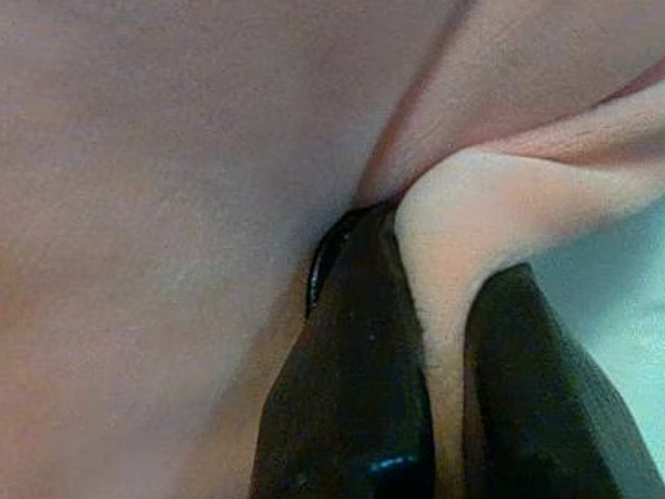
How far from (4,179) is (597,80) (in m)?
0.07

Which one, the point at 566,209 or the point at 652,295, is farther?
the point at 652,295

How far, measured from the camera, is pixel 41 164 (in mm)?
64

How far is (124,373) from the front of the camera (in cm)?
7.8

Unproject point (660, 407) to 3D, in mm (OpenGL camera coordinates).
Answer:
(67, -32, -133)

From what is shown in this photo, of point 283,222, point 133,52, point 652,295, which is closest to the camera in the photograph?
point 133,52

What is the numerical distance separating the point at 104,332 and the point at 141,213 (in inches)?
0.59

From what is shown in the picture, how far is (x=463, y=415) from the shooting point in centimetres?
6.8

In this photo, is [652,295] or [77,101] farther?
[652,295]

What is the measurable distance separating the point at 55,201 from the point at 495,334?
0.151 feet

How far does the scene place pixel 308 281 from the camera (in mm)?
89

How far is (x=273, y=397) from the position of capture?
69mm

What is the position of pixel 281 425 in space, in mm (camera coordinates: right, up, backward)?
(-5, -17, -65)

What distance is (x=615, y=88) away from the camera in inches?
3.33

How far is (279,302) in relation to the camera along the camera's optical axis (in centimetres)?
8.7

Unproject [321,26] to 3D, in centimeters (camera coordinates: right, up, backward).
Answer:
(-0.1, 2.4, -6.8)

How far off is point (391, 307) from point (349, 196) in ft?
0.08

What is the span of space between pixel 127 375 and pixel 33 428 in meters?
0.01

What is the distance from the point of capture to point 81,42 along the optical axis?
2.40 inches

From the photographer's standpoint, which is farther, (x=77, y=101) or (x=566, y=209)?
(x=566, y=209)

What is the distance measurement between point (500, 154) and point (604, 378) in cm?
3.2

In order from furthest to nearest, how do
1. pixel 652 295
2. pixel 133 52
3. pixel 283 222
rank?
1. pixel 652 295
2. pixel 283 222
3. pixel 133 52

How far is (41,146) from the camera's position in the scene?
64 mm
